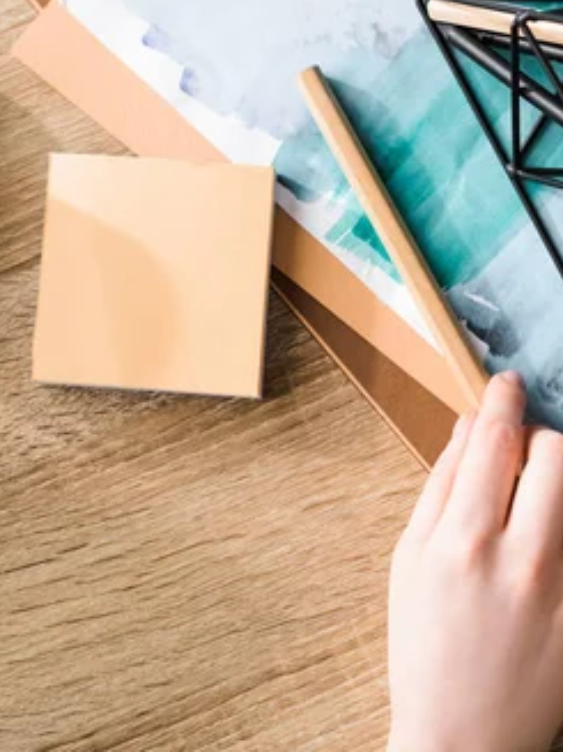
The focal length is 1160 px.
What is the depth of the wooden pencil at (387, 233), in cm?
53.4
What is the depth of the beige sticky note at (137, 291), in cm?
53.3
